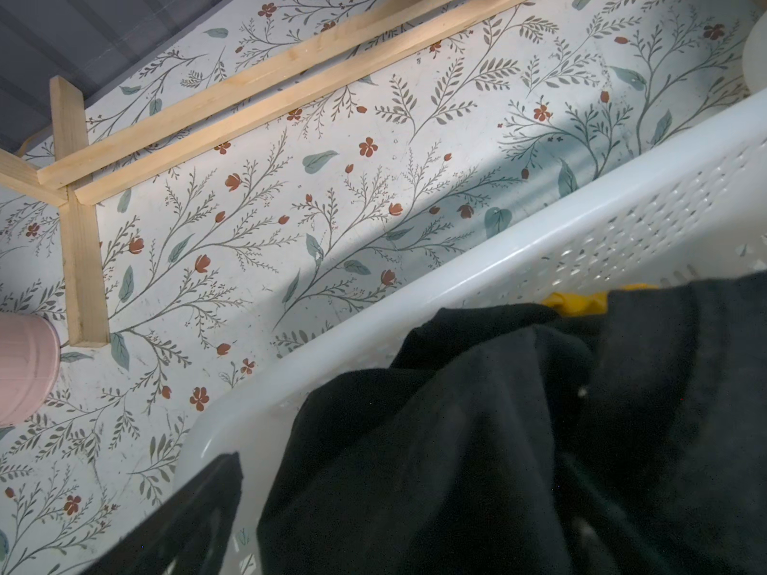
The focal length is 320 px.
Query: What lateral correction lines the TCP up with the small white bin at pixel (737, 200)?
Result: right: 7.2 inches
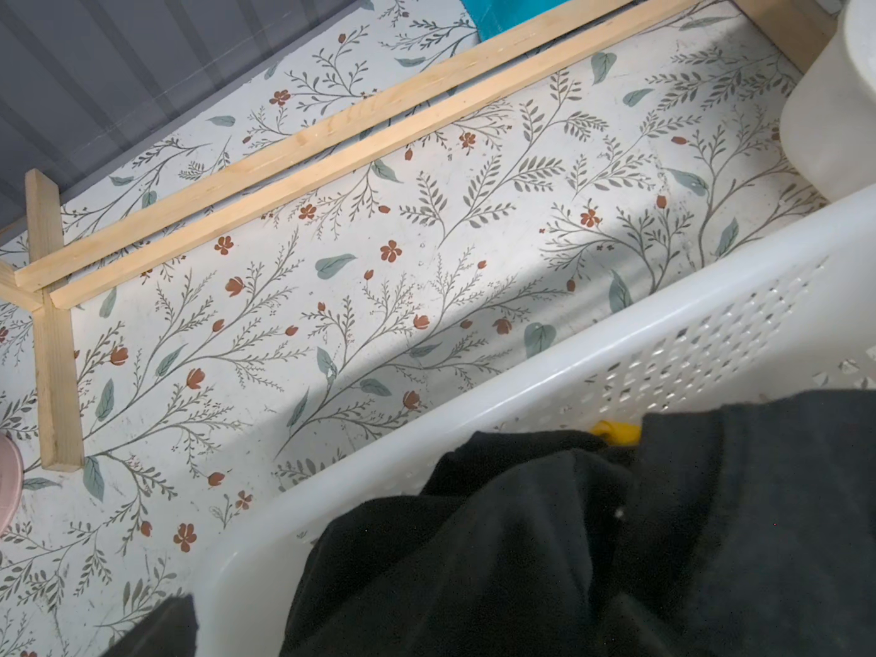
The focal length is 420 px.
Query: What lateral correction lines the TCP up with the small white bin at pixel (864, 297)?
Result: right: 8.1 inches
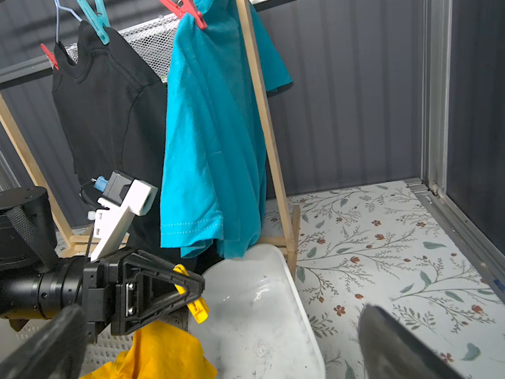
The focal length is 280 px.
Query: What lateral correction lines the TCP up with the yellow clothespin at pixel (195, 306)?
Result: left: 1.4 inches
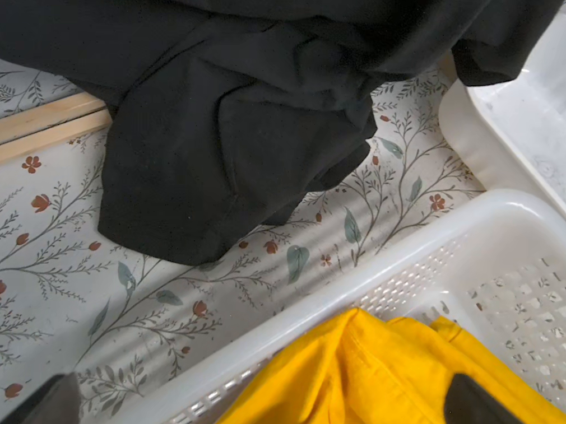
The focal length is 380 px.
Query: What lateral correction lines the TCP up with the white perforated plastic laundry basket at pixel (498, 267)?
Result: right: 7.0 inches
